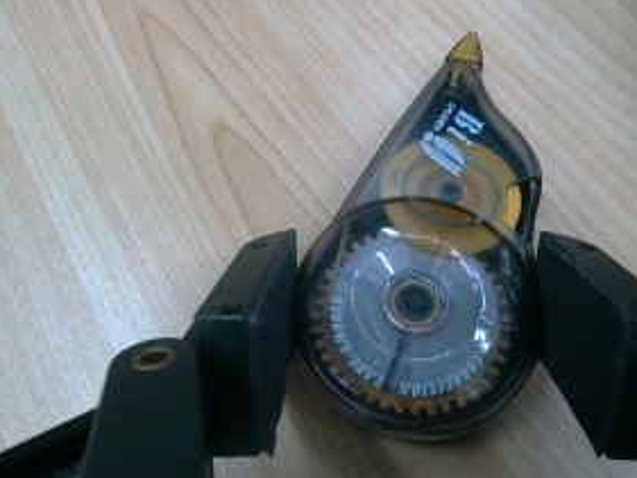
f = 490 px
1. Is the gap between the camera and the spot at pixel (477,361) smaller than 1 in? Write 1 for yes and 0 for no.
0
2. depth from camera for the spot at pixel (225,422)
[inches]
2.8 in
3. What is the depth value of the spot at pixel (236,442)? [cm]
7.3 cm
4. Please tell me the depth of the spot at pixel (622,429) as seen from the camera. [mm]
66 mm
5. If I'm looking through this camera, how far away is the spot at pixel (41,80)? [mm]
145 mm
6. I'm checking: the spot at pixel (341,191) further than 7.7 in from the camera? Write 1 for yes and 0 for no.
0
